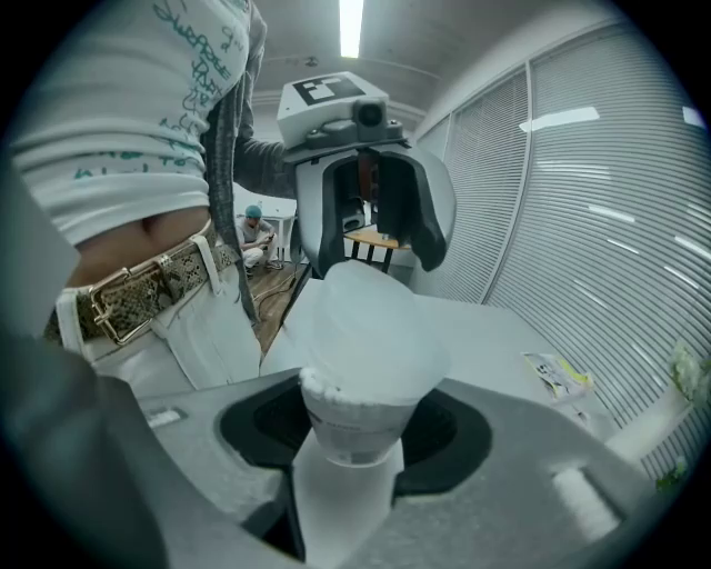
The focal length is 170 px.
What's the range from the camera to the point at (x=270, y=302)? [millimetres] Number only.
1816

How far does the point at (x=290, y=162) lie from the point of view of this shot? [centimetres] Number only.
11.0

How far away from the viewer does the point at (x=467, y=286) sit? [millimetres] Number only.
1142

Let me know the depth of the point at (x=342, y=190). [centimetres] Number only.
13.0

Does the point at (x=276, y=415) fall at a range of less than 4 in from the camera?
yes

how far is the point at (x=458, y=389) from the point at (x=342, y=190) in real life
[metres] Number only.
0.157

